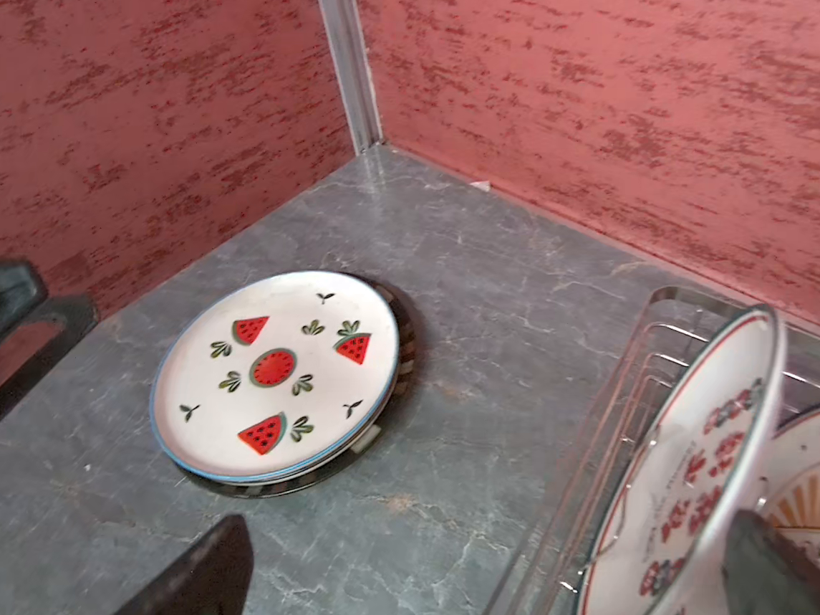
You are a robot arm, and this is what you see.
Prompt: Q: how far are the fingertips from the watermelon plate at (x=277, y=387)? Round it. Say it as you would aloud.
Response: fifteen inches

